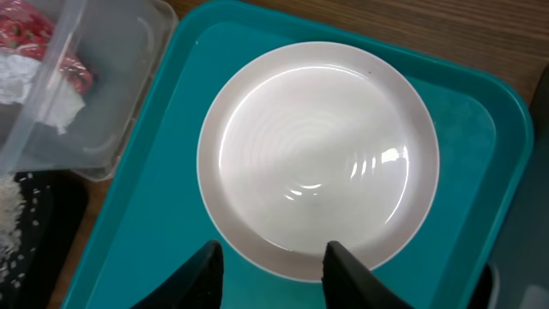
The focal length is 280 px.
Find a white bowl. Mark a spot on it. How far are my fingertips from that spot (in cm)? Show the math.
Where the fingertips would meet: pixel (271, 255), depth ≈ 9.5 cm
White bowl: pixel (319, 145), depth ≈ 23.7 cm
Ahead = object depth - fingertip depth = 23.7 - 9.5 = 14.2 cm
Right of the fingertips ≈ 4.0 cm
Down from the fingertips ≈ -4.1 cm
Straight-line distance = √(ahead² + right² + down²) = √(14.2² + 4.0² + (-4.1)²) = 15.3 cm
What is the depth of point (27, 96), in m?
0.181
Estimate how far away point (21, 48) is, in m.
0.268
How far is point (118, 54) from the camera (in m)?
0.242
